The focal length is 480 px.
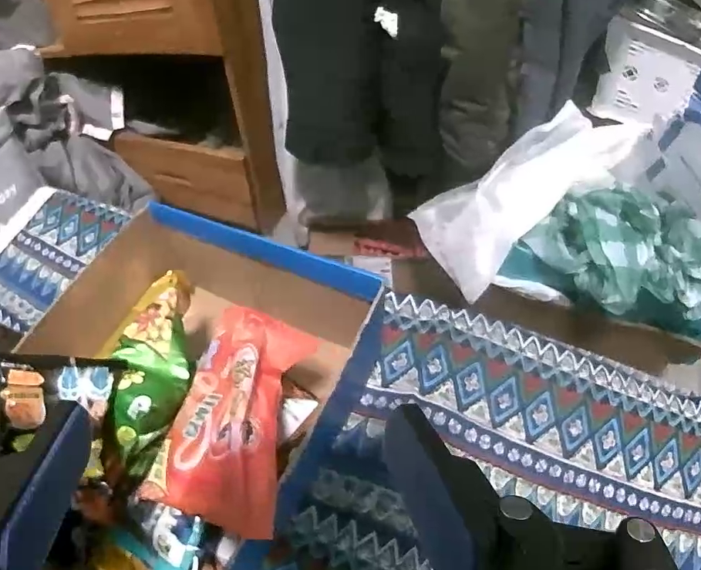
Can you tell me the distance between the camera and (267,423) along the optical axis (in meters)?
0.259

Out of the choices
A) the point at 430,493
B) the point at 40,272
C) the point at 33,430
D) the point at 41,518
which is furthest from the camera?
the point at 40,272

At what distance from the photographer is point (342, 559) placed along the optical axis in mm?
297

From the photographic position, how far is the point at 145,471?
0.283m

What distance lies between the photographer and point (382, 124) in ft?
1.927

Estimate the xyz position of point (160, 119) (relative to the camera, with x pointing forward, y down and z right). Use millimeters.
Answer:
(986, -386, -424)

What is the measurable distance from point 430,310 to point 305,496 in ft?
0.628

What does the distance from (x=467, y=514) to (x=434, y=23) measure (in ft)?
1.698

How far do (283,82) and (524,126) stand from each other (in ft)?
1.104

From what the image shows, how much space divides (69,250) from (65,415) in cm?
49.5

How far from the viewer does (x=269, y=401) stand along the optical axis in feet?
0.877

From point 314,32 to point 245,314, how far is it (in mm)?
369

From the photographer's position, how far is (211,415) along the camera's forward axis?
26.9 cm

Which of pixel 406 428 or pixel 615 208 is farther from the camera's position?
pixel 615 208

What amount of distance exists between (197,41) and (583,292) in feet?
2.089

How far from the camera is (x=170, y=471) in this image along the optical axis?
0.829ft

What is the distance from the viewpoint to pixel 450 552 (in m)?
0.079

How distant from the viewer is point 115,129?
2.904 feet

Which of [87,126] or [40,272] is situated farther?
[87,126]

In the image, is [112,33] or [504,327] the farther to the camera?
[112,33]

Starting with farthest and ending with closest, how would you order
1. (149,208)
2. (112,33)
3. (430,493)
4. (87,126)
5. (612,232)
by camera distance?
(87,126) → (112,33) → (612,232) → (149,208) → (430,493)

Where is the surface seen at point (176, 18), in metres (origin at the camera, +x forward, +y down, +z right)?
(0.619, -0.419, -0.248)

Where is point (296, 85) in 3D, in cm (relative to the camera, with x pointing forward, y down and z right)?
(56.1, -25.1, -5.9)
